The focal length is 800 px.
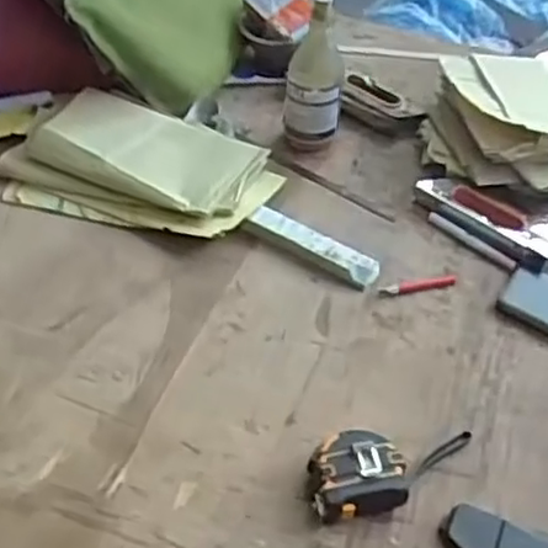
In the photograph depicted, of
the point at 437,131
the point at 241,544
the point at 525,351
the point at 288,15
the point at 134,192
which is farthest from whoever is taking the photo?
the point at 288,15

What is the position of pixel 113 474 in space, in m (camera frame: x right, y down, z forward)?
(-0.136, 0.171, 0.677)

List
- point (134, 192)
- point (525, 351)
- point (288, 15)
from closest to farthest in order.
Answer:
point (525, 351), point (134, 192), point (288, 15)

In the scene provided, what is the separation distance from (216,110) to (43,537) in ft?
1.97

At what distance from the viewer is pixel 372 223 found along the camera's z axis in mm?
947

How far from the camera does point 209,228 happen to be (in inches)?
34.87

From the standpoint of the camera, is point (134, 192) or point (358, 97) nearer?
point (134, 192)

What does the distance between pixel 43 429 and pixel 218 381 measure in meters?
0.16

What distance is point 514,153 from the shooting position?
3.092ft

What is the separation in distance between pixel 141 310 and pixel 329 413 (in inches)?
8.95

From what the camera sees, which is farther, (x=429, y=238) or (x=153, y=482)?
(x=429, y=238)

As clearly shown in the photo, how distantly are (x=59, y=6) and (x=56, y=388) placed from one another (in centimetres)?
48.1

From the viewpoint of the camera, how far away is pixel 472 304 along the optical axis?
856 mm

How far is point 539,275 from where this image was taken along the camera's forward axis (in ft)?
2.87

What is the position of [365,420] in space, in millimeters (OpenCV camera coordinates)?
(84, 136, 729)

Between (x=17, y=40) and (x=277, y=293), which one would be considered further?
(x=17, y=40)

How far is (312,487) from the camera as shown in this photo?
0.67 m

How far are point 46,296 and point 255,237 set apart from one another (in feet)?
0.77

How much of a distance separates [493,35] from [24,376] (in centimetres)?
100.7

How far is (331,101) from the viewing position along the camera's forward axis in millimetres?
988

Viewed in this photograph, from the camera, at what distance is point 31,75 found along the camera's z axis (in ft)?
3.40

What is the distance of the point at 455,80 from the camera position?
1.04 metres

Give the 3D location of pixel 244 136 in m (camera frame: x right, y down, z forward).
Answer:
(-0.038, -0.178, 1.047)
